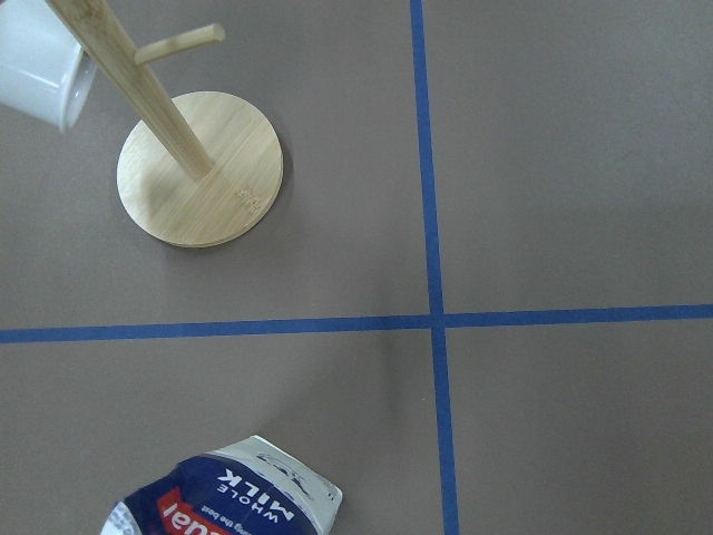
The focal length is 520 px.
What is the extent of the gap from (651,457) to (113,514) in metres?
0.337

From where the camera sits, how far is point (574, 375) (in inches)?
14.37

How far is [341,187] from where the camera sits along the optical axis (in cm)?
40.6

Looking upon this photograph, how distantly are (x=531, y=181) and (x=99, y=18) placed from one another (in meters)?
0.305

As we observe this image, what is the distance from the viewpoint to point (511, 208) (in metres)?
0.396

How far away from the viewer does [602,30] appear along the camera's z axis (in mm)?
428

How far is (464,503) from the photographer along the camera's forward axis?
0.349 metres

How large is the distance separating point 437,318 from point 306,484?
5.88 inches

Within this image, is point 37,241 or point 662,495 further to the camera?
point 37,241

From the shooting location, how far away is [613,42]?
42.5 cm

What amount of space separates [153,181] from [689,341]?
413 mm

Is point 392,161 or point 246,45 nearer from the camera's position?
point 392,161

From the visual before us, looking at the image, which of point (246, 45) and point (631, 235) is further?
point (246, 45)

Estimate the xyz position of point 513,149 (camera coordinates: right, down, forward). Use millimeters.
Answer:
(122, -94, 407)

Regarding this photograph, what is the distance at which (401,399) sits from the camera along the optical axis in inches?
14.43

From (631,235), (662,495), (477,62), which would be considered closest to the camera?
(662,495)

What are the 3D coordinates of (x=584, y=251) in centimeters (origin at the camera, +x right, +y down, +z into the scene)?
(16.9, -1.4, 38.5)

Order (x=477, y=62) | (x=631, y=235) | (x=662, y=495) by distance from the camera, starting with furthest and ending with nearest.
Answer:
(x=477, y=62) → (x=631, y=235) → (x=662, y=495)

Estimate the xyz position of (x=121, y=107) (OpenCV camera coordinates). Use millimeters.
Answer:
(-196, -136, 432)

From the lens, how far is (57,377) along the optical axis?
382 millimetres

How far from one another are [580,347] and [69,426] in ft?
1.219

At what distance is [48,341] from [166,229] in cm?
12.2

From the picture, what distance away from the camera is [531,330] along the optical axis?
0.374 m
